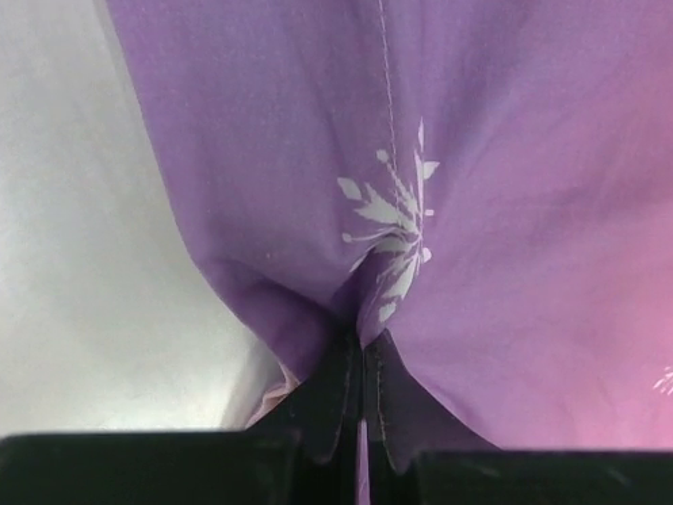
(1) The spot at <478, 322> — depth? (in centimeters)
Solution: From the viewpoint of this photo, the spot at <478, 322> is 15 centimeters away.
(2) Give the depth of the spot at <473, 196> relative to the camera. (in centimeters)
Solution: Looking through the camera, the spot at <473, 196> is about 13 centimeters away.
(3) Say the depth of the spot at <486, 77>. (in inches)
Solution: In this image, the depth of the spot at <486, 77> is roughly 5 inches.
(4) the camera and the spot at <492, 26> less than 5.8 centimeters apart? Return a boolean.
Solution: false
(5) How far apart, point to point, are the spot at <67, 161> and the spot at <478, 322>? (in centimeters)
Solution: The actual distance between the spot at <67, 161> and the spot at <478, 322> is close to 11 centimeters.
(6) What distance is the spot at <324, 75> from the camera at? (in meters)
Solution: The camera sees the spot at <324, 75> at a depth of 0.11 meters.
